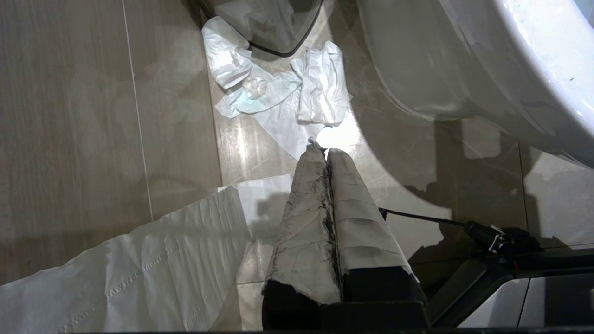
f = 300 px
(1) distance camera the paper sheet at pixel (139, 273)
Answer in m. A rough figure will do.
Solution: 0.16
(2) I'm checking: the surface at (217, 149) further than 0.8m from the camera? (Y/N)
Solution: N.
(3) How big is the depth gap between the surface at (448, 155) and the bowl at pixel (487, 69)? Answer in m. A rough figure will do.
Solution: 0.35
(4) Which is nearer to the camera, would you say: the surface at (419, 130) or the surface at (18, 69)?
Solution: surface at (18, 69)
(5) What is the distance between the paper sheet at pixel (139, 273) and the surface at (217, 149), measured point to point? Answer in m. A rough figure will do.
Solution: 0.49
